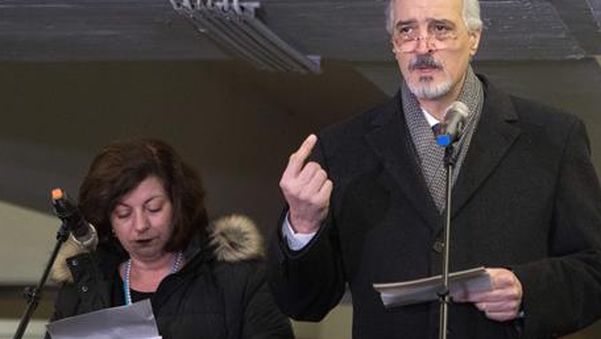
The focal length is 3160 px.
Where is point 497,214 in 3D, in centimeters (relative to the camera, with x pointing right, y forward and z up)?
(39, 630, -9)

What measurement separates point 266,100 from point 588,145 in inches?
438

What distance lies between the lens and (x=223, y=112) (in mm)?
16712

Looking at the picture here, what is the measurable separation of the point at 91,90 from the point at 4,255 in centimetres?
783

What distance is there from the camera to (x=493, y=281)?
5.81 meters

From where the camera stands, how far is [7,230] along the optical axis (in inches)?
914

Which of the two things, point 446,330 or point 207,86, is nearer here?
point 446,330

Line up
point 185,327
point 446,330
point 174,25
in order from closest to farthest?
point 446,330
point 185,327
point 174,25

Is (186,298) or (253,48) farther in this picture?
(253,48)

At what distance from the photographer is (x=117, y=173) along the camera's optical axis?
748 centimetres

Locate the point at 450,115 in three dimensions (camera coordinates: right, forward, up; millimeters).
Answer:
(277, 5864, 100)

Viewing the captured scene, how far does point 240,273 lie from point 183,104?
8696 millimetres

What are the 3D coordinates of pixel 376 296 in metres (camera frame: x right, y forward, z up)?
(0.15, 6.30, -0.25)

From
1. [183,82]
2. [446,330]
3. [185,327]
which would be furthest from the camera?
[183,82]

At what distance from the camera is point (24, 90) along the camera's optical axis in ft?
50.6

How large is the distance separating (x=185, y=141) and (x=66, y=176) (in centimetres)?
119

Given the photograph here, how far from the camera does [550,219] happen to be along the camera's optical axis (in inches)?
249

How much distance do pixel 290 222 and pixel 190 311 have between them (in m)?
1.43

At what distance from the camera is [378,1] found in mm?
9397

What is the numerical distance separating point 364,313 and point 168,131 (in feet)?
32.9

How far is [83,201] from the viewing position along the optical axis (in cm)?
761

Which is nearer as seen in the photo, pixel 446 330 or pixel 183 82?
pixel 446 330

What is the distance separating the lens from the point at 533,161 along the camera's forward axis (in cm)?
638
